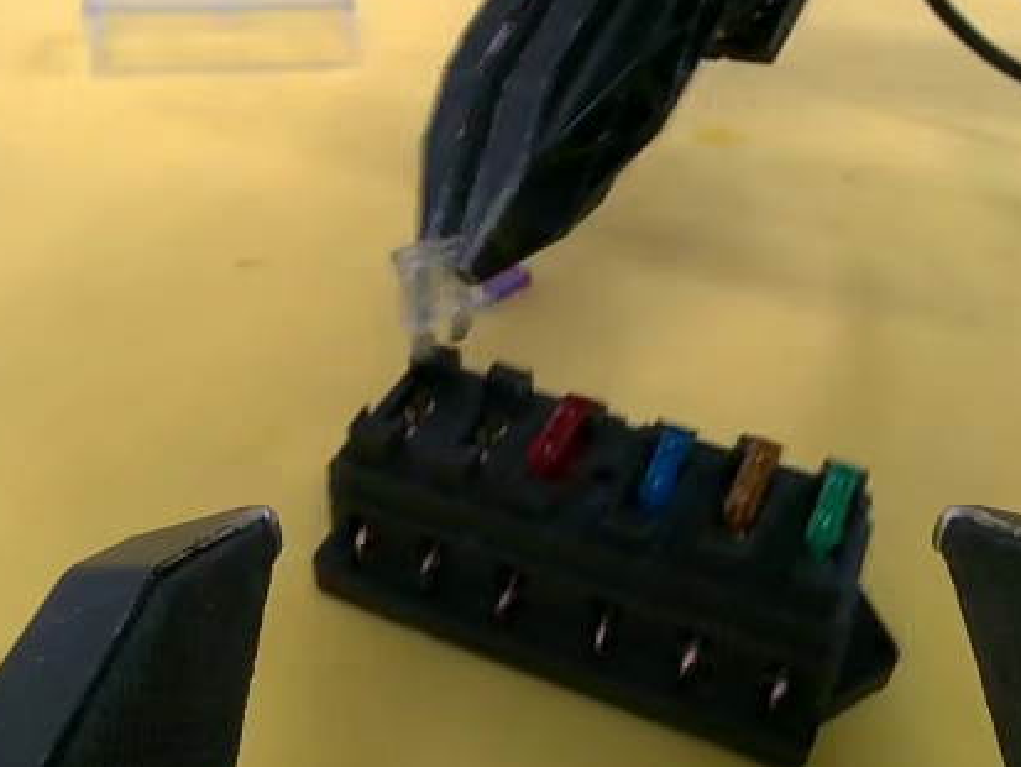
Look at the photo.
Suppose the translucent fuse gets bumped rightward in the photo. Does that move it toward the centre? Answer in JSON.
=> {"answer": "no"}
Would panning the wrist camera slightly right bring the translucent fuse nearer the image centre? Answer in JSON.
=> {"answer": "yes"}
